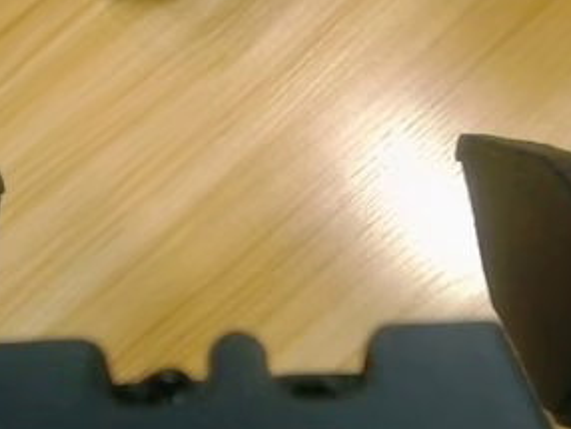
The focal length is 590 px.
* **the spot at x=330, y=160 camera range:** 27 centimetres.
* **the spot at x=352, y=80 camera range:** 27 centimetres.
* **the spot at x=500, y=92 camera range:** 29 centimetres.
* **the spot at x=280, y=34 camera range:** 27 centimetres.
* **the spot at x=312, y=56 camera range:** 27 centimetres.
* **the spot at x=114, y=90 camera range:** 25 centimetres.
